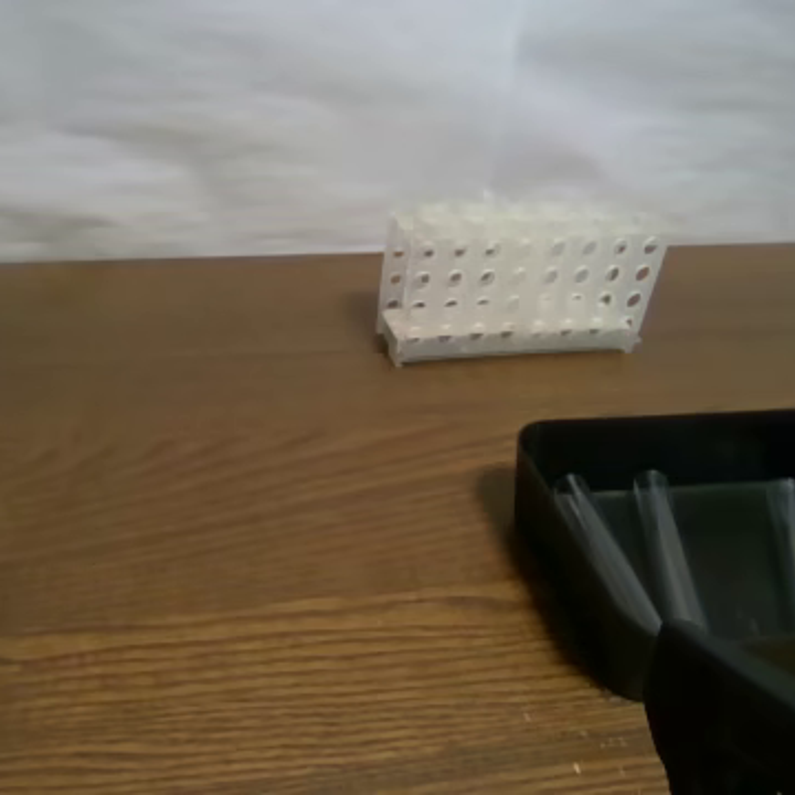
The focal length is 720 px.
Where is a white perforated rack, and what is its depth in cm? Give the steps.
Position in the image: (511, 277)
Endpoints: (381, 286), (657, 274)
Size in pixels = sqrt((657 - 381)^2 + (286 - 274)^2) = 276 px
Actual size: about 18.5 cm
Distance from the camera = focal length * actual size / size in pixels = 720 * 18.5 / 276 = 48.3 cm
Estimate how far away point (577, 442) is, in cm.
35.1
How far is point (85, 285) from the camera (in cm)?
56.4
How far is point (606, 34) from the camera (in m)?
0.568
